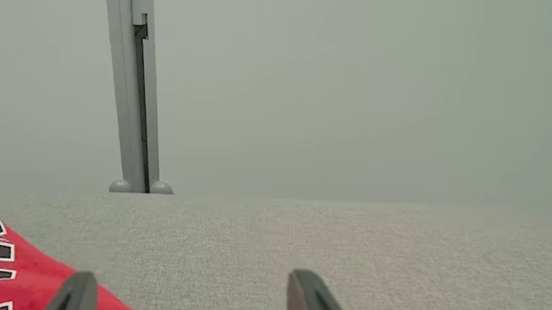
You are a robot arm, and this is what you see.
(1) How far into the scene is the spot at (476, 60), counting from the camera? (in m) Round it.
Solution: About 0.79 metres
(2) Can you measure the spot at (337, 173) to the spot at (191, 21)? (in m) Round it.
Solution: About 0.34 metres
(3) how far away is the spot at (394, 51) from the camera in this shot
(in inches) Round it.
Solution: About 31 inches
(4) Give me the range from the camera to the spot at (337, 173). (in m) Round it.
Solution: About 0.84 metres
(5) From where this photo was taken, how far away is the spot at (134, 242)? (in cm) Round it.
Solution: About 35 centimetres
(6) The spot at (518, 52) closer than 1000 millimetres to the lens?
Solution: Yes
